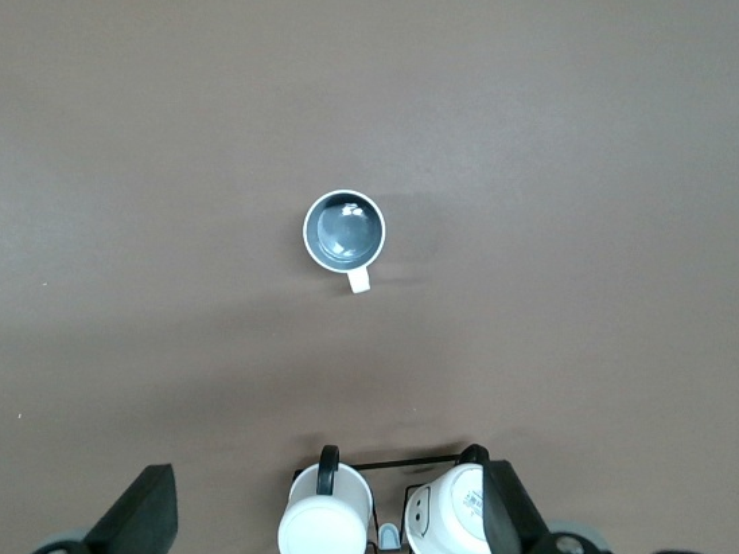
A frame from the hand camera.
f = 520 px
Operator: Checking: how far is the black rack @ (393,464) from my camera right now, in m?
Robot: 0.651 m
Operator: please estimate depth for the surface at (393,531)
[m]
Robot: 0.518 m
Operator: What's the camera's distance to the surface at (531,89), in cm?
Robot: 59.7 cm
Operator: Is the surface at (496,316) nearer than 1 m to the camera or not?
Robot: yes
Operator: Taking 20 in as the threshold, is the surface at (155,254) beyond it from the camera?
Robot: yes
